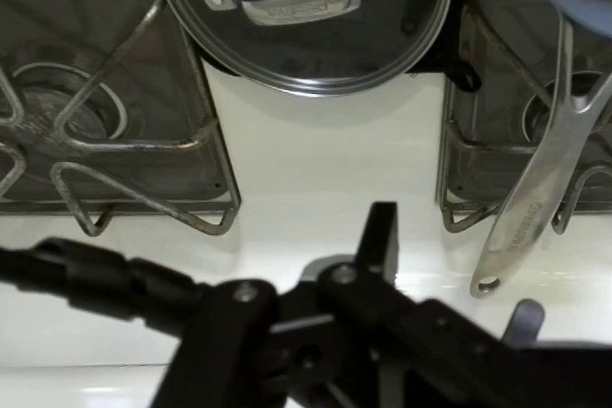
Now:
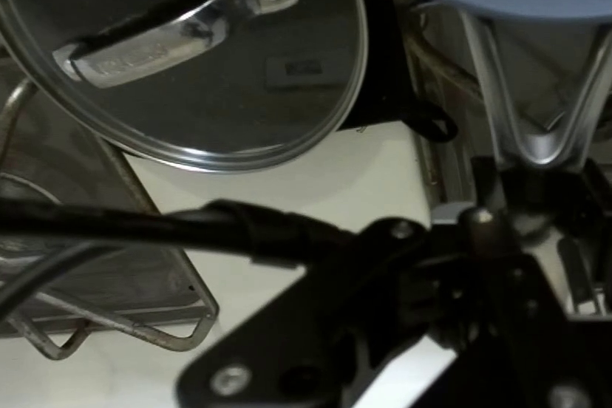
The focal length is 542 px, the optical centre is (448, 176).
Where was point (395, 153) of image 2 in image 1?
[429, 95]
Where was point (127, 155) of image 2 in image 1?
[212, 69]
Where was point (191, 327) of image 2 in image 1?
[218, 217]
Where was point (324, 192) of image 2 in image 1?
[363, 117]
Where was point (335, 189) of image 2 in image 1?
[374, 116]
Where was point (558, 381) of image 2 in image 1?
on the gripper
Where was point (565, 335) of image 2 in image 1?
on the gripper
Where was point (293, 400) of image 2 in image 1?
on the gripper
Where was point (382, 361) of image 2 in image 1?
on the gripper
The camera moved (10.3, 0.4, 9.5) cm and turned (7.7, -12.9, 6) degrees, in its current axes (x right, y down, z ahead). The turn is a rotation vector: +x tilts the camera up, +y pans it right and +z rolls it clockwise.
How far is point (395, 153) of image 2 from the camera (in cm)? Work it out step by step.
In image 1: (429, 95)
Lens distortion: small
With the camera's turn undone = (429, 95) rotated by (-7.7, 12.9, -6) degrees = (547, 164)
Shift in x = 547 − 395 = 152 px
Pixels from centre = 547 − 448 = 99 px
Depth = (focal length × move right − pixels from centre × move ahead) ÷ shift = (542 × 10.3 − 99 × 9.5) ÷ 152 = (5582.6 − 940.5) ÷ 152 = 4642.1 ÷ 152 = 30.5 cm
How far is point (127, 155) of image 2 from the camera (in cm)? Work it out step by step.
In image 1: (212, 69)
Lens distortion: small
With the camera's turn undone = (212, 69) rotated by (-7.7, 12.9, -6) degrees = (343, 165)
Shift in x = 343 − 127 = 216 px
Pixels from centre = 343 − 448 = -105 px
Depth = (focal length × move right − pixels from centre × move ahead) ÷ shift = (542 × 10.3 − (-105) × 9.5) ÷ 216 = (5582.6 − (-997.5)) ÷ 216 = 6580.1 ÷ 216 = 30.5 cm
